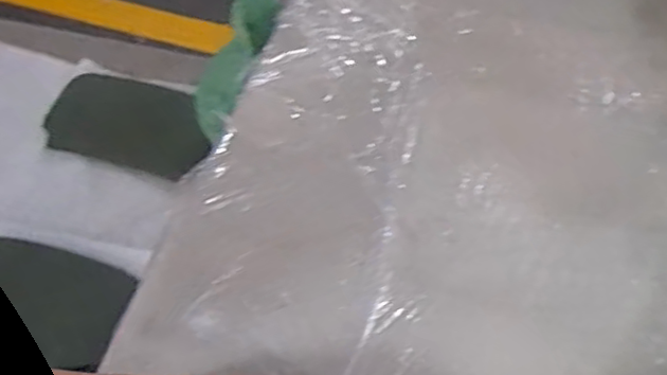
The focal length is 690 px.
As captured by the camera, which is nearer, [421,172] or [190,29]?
[421,172]

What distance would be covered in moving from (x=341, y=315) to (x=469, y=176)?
0.794 feet

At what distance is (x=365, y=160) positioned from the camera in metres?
0.884

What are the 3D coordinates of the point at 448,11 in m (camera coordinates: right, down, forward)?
(0.169, -0.259, 1.019)

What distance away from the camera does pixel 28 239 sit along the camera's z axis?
155.1cm

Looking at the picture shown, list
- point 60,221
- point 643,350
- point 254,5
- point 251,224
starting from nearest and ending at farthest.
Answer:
point 643,350, point 251,224, point 254,5, point 60,221

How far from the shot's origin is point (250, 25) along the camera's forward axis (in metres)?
1.112

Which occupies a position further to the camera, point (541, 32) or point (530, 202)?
point (541, 32)

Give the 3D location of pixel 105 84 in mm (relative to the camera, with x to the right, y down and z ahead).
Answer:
(-582, -263, 1770)

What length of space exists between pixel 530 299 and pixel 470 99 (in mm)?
288

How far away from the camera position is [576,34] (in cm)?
98.8

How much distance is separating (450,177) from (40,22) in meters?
1.675

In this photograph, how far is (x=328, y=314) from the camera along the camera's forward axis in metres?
0.787

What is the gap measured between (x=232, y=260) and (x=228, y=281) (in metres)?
0.027

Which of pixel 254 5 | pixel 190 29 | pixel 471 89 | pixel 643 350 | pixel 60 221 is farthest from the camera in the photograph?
pixel 190 29

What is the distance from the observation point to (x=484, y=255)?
0.815 meters

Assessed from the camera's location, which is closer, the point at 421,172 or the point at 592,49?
the point at 421,172

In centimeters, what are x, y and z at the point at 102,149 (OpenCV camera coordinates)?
(-56.6, -9.2, 170.0)

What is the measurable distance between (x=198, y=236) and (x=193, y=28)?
1.337 m

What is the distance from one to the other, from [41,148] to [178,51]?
1.709ft

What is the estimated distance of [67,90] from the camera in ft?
5.682

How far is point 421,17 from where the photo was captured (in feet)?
3.344

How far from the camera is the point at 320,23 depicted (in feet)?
3.323
